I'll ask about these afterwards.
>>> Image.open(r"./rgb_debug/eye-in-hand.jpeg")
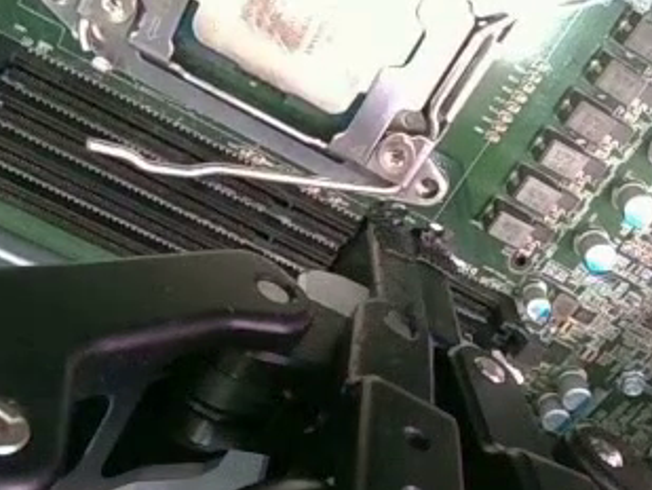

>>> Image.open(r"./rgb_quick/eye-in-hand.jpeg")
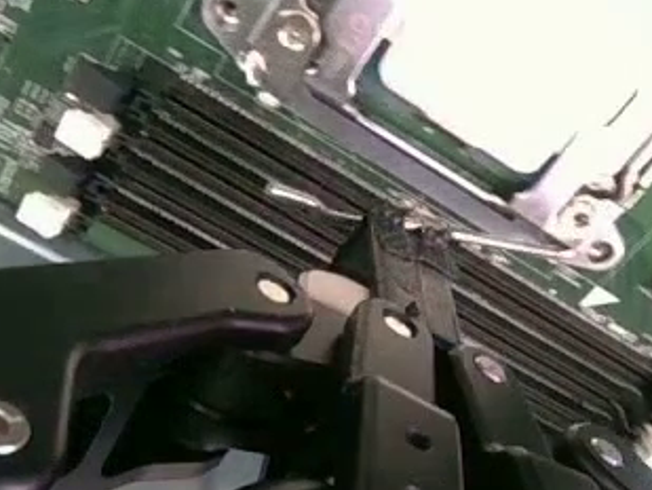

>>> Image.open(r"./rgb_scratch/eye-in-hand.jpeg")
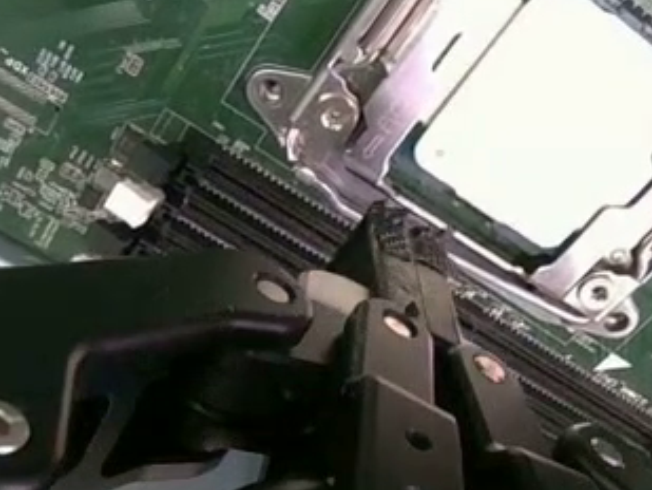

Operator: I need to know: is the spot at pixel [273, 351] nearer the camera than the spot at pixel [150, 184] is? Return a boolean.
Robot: True
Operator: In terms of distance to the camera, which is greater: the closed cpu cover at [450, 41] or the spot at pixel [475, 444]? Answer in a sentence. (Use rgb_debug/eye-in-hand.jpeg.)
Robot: When the closed cpu cover at [450, 41] and the spot at pixel [475, 444] are compared by camera distance, the farther is the closed cpu cover at [450, 41].
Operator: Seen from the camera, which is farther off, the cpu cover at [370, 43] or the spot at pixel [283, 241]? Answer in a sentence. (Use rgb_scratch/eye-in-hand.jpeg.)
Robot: Given the cpu cover at [370, 43] and the spot at pixel [283, 241], the farther one from the lens is the spot at pixel [283, 241].
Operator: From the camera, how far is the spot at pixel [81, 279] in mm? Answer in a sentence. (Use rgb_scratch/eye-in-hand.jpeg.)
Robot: The z-distance from the camera to the spot at pixel [81, 279] is 94 millimetres.
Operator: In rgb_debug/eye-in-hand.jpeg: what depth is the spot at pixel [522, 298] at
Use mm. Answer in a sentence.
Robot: In camera coordinates, the spot at pixel [522, 298] has a depth of 215 millimetres.
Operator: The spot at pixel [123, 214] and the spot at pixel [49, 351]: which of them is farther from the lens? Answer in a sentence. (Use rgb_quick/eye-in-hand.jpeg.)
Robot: Of the two, the spot at pixel [123, 214] and the spot at pixel [49, 351], the farther is the spot at pixel [123, 214].
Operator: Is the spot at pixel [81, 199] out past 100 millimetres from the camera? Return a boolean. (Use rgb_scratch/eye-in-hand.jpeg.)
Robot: True
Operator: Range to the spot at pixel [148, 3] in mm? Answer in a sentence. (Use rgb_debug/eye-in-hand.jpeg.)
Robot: The camera sees the spot at pixel [148, 3] at a depth of 180 millimetres.
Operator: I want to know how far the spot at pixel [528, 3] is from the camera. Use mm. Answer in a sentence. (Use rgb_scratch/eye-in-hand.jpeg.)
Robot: Looking through the camera, the spot at pixel [528, 3] is about 151 millimetres away.
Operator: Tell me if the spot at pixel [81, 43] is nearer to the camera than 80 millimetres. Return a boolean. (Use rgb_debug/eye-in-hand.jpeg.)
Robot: False
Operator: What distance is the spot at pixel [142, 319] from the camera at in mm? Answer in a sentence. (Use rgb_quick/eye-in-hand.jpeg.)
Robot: Looking through the camera, the spot at pixel [142, 319] is about 92 millimetres away.
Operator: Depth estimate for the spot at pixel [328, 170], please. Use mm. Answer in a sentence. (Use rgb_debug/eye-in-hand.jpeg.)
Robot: The distance from the camera to the spot at pixel [328, 170] comes out to 201 millimetres.
